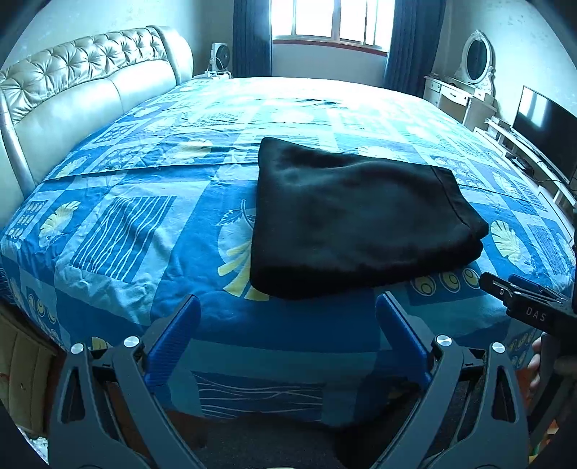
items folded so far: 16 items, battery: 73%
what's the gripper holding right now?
nothing, it's empty
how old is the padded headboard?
i can't tell its age from the photo.
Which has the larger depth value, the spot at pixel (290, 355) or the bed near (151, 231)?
bed near (151, 231)
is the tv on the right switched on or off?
the screen is dark, so it looks switched off.
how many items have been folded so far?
16 items
